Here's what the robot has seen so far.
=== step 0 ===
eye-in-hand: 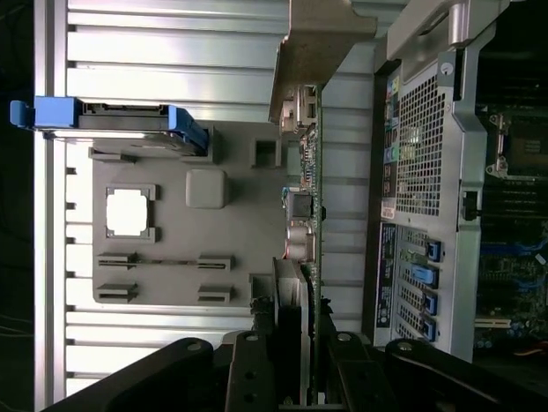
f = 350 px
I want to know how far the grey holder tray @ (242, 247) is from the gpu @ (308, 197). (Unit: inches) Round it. 10 inches
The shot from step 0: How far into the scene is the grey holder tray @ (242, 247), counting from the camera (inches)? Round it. 16 inches
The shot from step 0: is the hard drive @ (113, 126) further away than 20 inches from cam Nope
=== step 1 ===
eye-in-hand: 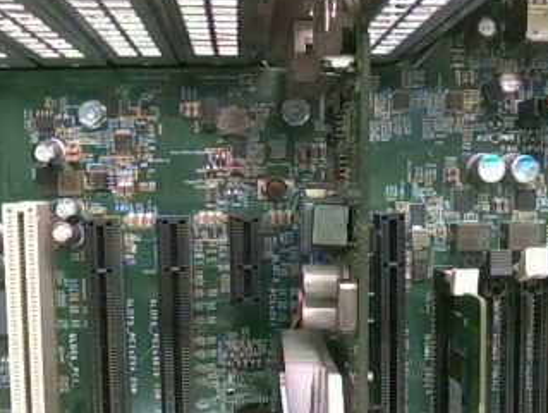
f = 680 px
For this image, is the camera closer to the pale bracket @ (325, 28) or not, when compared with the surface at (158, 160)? Yep
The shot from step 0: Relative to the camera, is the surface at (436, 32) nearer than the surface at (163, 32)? Yep
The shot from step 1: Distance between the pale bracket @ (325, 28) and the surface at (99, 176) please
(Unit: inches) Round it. 4 inches
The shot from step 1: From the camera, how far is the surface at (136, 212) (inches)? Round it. 8 inches
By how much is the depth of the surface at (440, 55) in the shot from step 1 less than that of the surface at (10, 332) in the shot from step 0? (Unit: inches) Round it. 43 inches
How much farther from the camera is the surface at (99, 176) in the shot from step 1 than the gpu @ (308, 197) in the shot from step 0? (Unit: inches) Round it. 2 inches
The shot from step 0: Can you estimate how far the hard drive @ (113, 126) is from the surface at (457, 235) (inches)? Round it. 10 inches
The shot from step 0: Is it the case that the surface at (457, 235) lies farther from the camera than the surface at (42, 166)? Nope
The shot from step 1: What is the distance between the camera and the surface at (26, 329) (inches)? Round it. 7 inches
